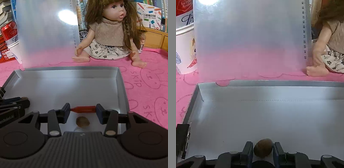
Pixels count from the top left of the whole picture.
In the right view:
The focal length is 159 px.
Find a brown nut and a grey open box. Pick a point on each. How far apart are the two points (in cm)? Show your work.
Brown nut: pixel (263, 147), depth ≈ 16.5 cm
Grey open box: pixel (286, 92), depth ≈ 22.8 cm
Offset across the image ≈ 7.2 cm
Depth offset = 22.8 - 16.5 = 6.3 cm
Total distance = √(offset across the image² + depth offset²) = √(7.2² + 6.3²) = 9.6 cm
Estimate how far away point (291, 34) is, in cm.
28.5
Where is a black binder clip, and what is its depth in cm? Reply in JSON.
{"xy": [179, 138], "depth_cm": 14.5}
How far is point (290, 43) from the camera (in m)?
0.290
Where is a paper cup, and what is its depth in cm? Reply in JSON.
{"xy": [177, 31], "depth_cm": 21.7}
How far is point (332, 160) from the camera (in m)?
0.087
